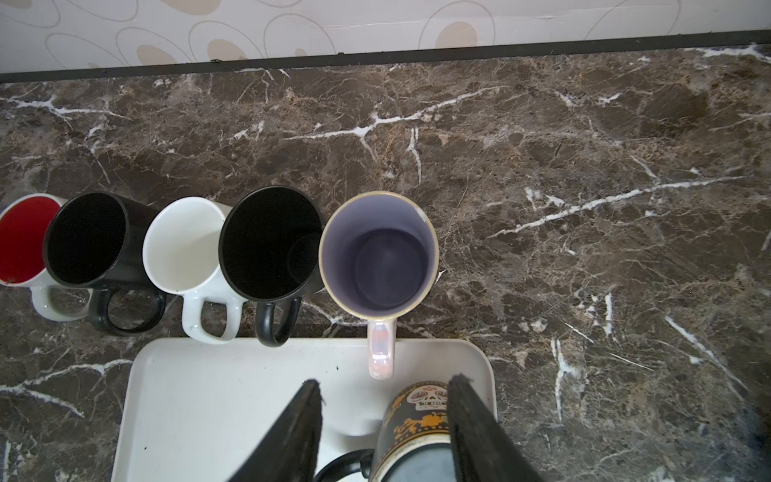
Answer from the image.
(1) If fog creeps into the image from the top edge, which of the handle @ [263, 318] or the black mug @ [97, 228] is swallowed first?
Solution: the black mug
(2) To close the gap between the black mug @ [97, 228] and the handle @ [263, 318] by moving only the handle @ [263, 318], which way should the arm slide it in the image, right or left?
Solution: left
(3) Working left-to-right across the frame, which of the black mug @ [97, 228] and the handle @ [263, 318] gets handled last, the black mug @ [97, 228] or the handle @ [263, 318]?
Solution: the handle
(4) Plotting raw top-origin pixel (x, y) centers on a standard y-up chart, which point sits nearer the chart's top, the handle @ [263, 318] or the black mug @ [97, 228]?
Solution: the handle
